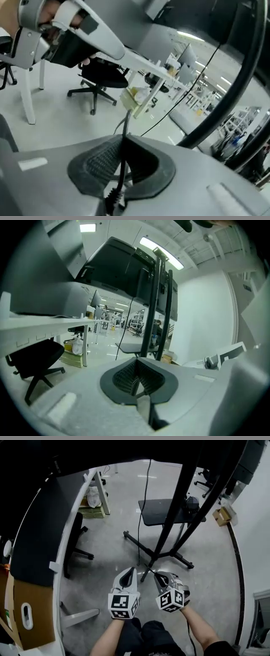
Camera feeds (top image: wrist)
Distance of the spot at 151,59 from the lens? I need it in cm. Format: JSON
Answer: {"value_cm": 60.7}
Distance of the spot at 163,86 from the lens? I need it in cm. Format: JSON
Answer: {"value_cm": 175.1}
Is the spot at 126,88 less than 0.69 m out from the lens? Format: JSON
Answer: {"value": false}
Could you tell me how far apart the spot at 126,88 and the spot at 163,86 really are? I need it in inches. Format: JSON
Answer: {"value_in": 33.5}
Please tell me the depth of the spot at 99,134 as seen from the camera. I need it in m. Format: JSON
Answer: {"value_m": 0.785}
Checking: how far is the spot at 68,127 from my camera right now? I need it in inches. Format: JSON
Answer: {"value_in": 24.7}
